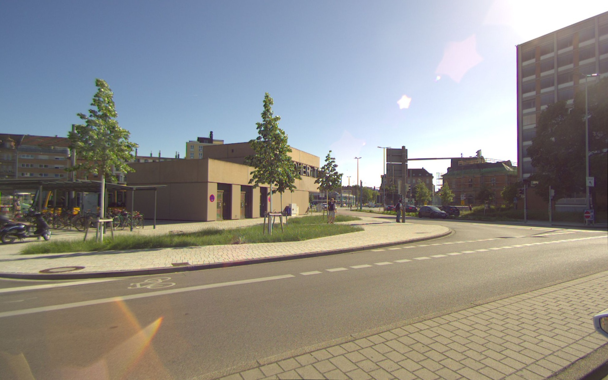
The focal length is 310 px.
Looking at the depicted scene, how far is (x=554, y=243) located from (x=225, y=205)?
21.3 m

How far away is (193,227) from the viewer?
61.0ft

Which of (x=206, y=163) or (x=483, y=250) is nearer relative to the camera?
(x=483, y=250)

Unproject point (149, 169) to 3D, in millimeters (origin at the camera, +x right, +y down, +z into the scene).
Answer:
(-12865, -1803, 25618)

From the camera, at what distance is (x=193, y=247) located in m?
10.1

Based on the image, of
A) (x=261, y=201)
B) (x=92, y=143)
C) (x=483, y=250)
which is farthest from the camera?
(x=261, y=201)

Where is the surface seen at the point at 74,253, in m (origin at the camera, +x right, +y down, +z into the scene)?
(-6.55, 1.68, 8.82)

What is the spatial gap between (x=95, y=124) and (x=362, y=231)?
11.9 m

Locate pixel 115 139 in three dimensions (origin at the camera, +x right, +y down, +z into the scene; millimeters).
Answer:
(-6909, -1830, 11295)

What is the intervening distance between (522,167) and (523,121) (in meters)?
10.5

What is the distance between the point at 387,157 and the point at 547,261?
19.5 m

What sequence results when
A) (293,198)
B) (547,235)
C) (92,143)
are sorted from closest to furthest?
(92,143), (547,235), (293,198)

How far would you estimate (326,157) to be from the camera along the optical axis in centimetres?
2681

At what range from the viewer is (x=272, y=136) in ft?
45.4

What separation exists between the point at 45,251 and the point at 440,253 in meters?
11.6

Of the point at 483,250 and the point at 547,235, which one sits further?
the point at 547,235

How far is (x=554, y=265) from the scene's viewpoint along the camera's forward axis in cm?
689

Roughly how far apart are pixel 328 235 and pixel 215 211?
13.9m

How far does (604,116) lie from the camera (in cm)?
3802

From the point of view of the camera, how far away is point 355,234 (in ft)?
45.0

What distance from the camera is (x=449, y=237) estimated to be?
12.9m

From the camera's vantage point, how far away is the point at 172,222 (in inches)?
813

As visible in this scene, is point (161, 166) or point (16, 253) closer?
point (16, 253)
